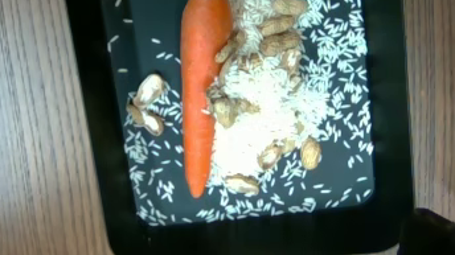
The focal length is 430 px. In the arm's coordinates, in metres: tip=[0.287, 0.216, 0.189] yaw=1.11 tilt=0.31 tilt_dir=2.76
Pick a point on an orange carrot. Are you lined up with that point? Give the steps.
Orange carrot: pixel (200, 86)
Going straight down, the gripper lands at: (203, 89)
Gap right in the image ≈ -0.002 m
Gap up in the image ≈ 0.001 m
Image right, in the arm's axes = (cos(yaw), sin(yaw)) = (cos(1.11), sin(1.11)) = (0.445, 0.896)
Image up, in the arm's axes = (-sin(yaw), cos(yaw)) = (-0.896, 0.445)
Move = gap right * image right + gap up * image up = -0.002 * (0.445, 0.896) + 0.001 * (-0.896, 0.445) = (-0.002, -0.001) m
Goal = tip + move = (0.287, 0.216) + (-0.002, -0.001) = (0.285, 0.215) m
Length of the move = sqrt((-0.002)^2 + (-0.001)^2) = 0.002 m
Lined up (within 0.02 m)? 0.002 < 0.02, so yes
